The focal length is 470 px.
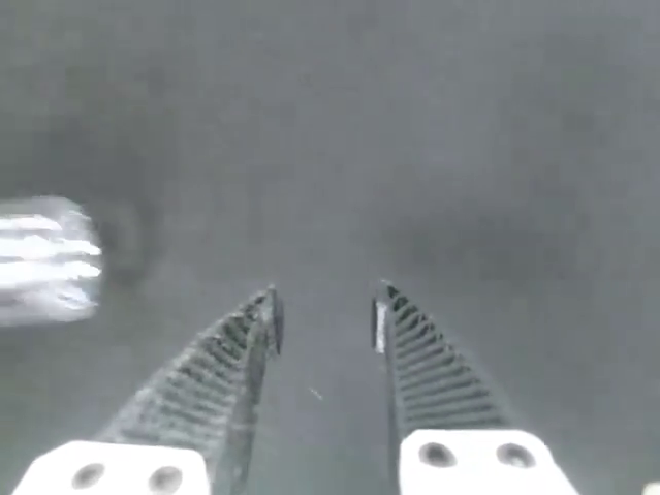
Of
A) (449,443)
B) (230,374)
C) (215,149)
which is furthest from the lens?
(215,149)

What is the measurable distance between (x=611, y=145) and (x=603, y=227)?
0.04 metres

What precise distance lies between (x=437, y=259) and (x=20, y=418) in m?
0.19

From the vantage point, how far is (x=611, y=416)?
0.761 feet

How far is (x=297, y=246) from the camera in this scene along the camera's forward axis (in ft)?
0.66

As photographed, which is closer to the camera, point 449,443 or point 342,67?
point 449,443

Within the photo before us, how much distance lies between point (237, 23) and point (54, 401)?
173 mm

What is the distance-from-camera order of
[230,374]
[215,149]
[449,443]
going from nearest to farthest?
[449,443] → [230,374] → [215,149]

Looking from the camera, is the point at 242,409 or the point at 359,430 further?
the point at 359,430

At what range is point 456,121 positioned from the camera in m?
0.21

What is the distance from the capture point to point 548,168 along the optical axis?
0.22 meters

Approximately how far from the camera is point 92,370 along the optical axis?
19.5 cm

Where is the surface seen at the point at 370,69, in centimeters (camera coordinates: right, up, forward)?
(1.7, 7.6, 20.1)

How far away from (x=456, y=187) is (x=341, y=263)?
2.42 inches

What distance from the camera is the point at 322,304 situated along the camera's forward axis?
0.676 ft

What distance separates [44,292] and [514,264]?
20.2cm

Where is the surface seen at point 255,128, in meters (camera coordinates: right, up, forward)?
(-0.031, 0.050, 0.196)

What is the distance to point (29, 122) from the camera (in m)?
0.18

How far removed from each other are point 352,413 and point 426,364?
0.12m

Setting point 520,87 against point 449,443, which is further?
point 520,87

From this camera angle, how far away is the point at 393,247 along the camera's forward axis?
208 mm

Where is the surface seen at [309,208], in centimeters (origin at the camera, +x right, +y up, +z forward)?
(-0.9, 1.7, 20.2)

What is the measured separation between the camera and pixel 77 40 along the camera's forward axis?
184 mm
